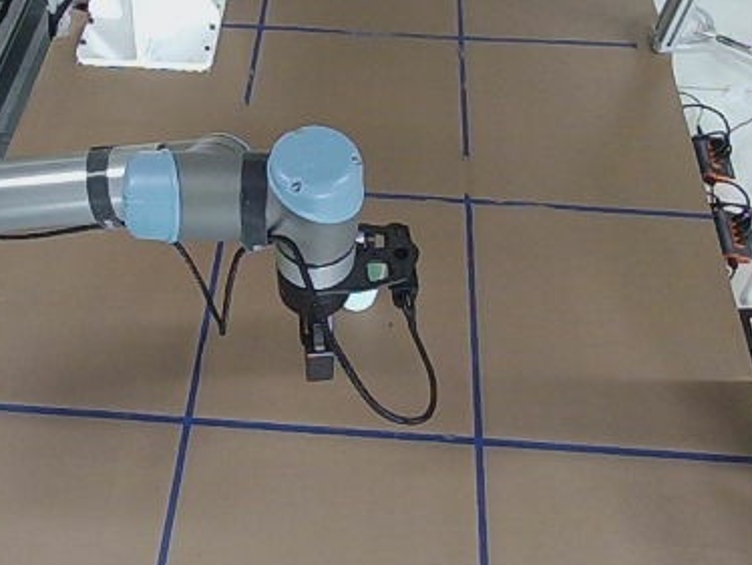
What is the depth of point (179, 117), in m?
1.346
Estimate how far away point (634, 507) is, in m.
0.958
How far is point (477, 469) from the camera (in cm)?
98.8
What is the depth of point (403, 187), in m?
1.259
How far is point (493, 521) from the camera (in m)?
0.950
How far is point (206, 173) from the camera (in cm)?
59.2
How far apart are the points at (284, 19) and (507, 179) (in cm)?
56.9
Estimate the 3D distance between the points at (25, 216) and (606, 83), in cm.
109.2
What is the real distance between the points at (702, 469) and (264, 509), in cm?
58.2
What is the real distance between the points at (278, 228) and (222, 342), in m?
0.539
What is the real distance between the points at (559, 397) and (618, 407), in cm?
8.0
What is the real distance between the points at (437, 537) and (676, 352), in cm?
45.0
